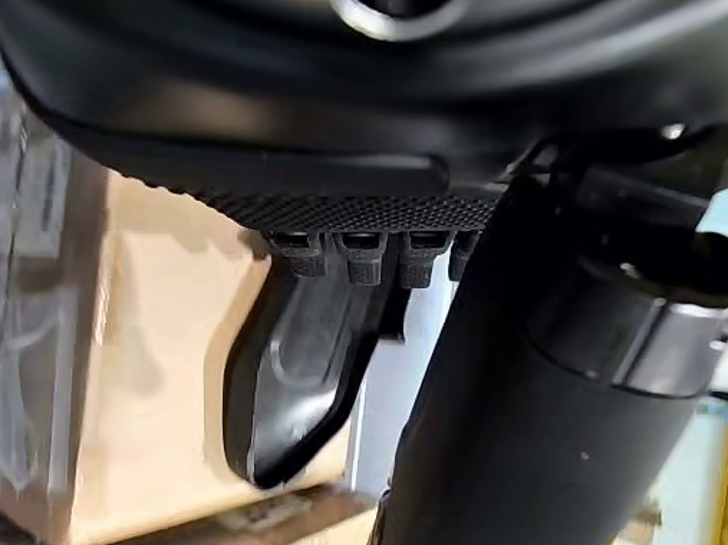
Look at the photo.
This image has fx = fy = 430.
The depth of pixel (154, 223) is 24 cm.
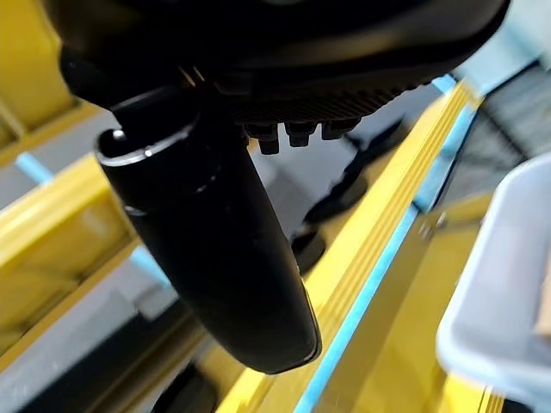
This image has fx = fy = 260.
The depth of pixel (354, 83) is 6 cm.
